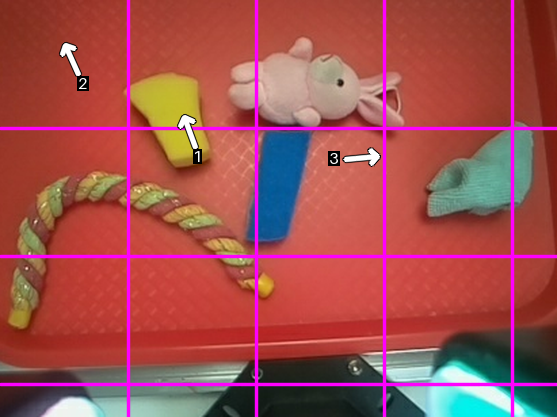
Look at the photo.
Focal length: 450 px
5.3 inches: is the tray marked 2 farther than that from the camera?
yes
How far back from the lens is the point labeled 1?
11.1 inches
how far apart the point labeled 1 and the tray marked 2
4.1 inches
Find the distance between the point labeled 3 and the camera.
11.8 inches
